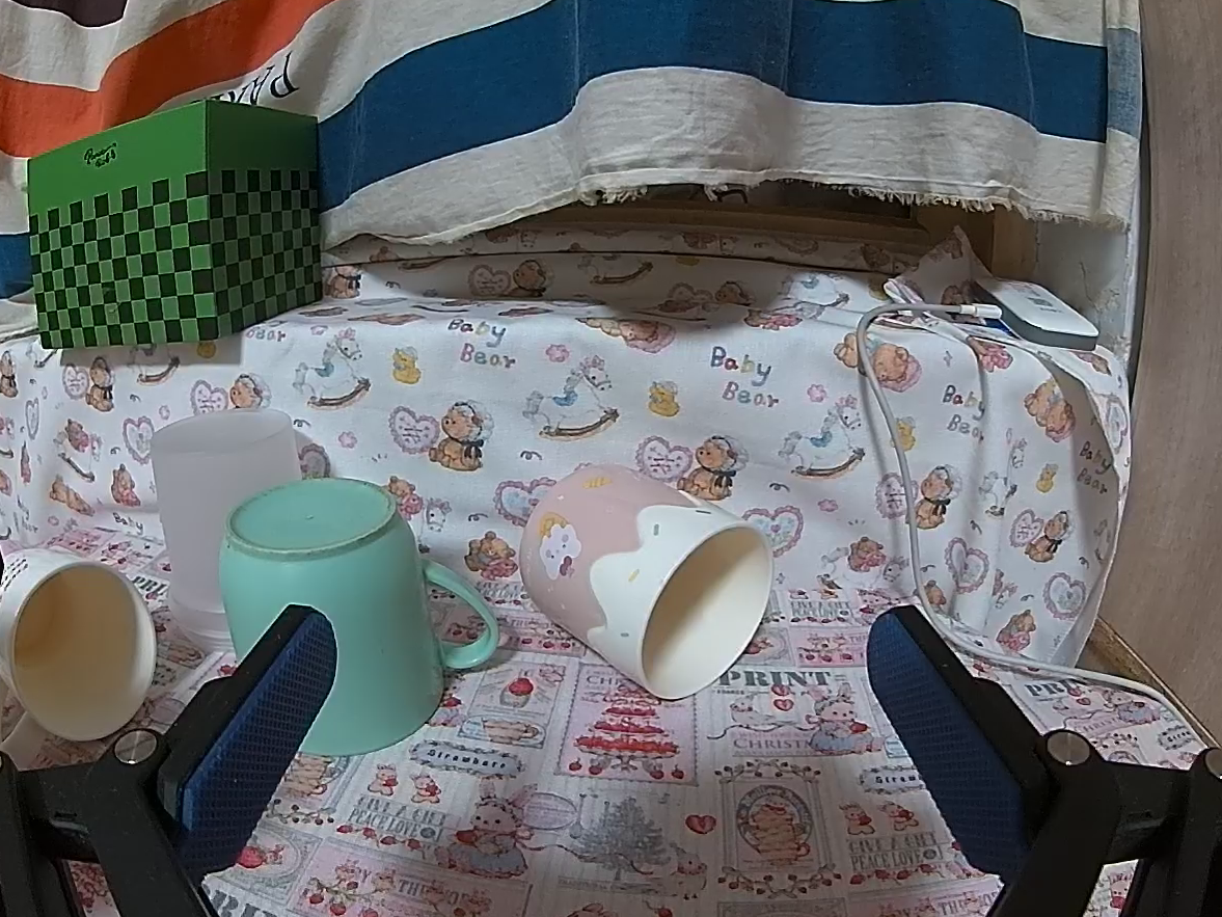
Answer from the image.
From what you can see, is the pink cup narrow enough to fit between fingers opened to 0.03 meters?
No

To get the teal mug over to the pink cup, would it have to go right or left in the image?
Right

